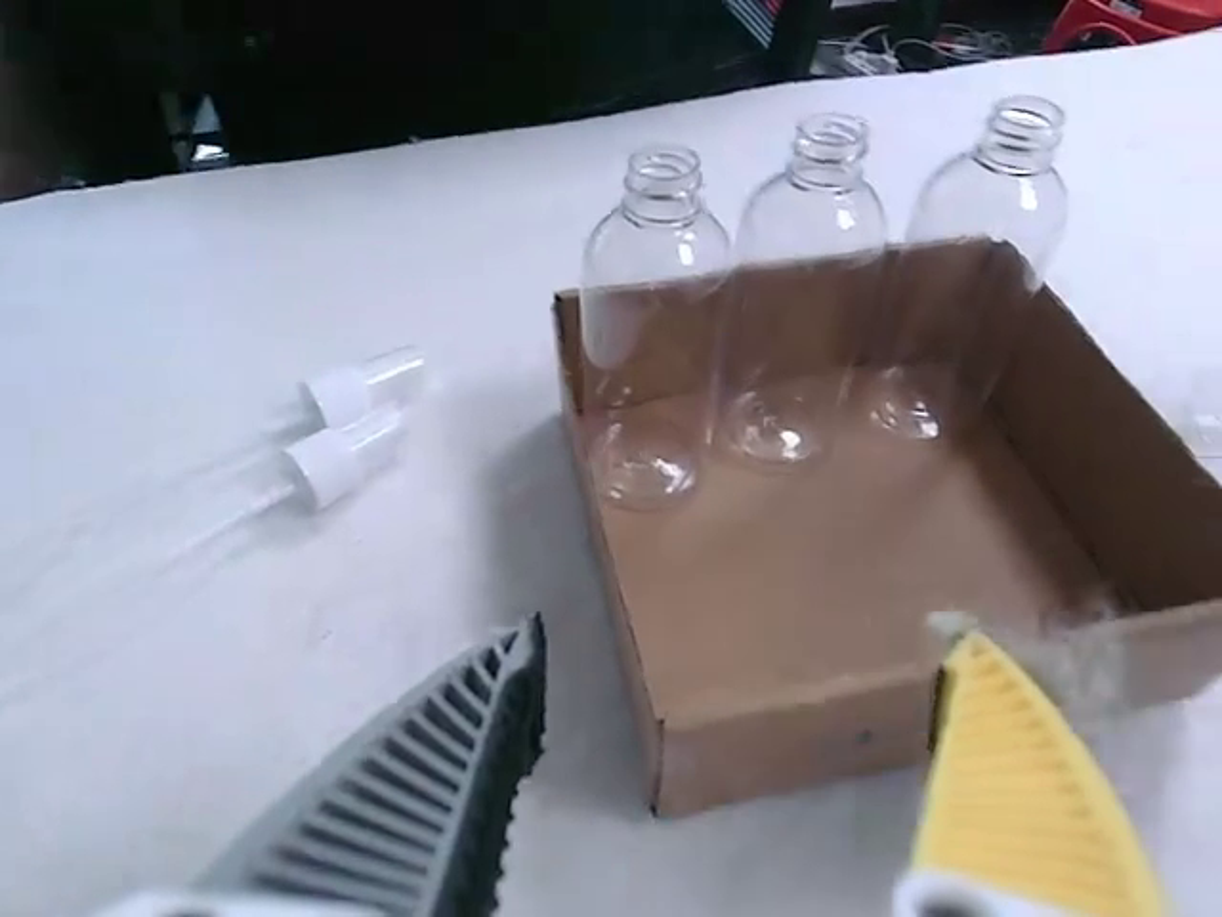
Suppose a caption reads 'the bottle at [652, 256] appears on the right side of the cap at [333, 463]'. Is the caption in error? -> No.
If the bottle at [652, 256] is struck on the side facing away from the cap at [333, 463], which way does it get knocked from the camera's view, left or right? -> Left.
